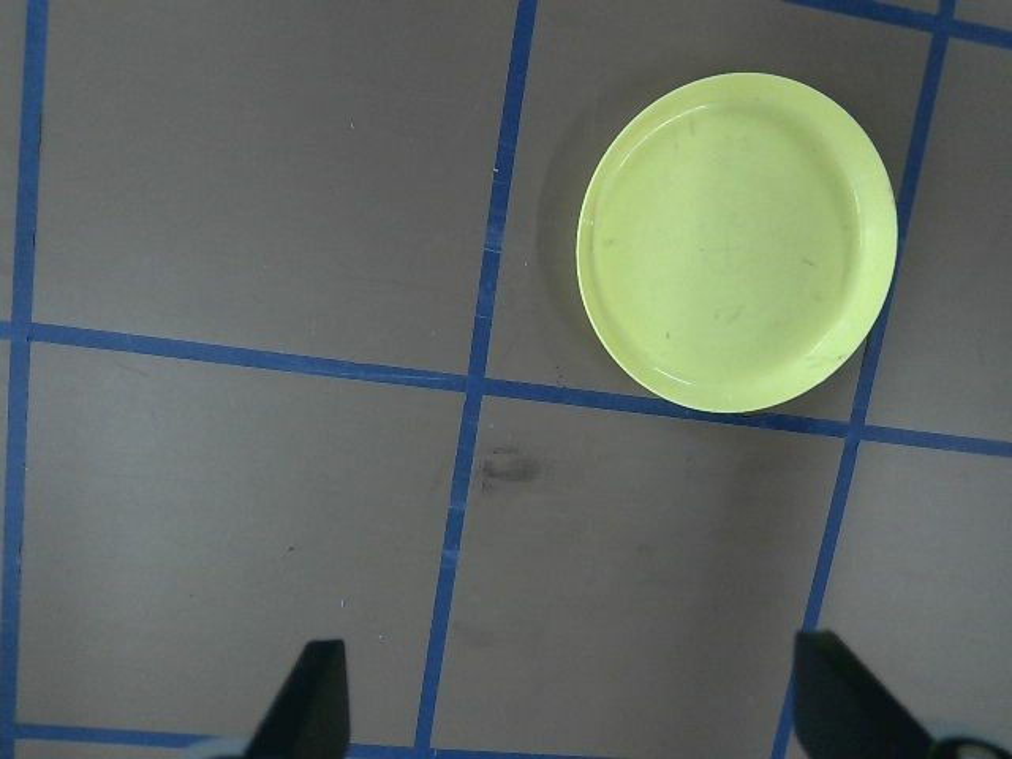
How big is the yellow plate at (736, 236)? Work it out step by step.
Real span ≈ 18.5 cm
Opposite edges: (736, 73), (736, 410)
Span in pixels = 410 - 73 = 337 px
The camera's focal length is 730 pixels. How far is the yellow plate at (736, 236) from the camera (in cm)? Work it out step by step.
Depth = focal length × real span / span in pixels = 730 × 18.5 / 337 = 40.1 cm
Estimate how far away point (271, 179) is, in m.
0.387
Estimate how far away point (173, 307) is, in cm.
39.4
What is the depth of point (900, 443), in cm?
45.6
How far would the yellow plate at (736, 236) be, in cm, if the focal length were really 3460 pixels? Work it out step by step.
Depth = focal length × real span / span in pixels = 3460 × 18.5 / 337 = 189.9 cm
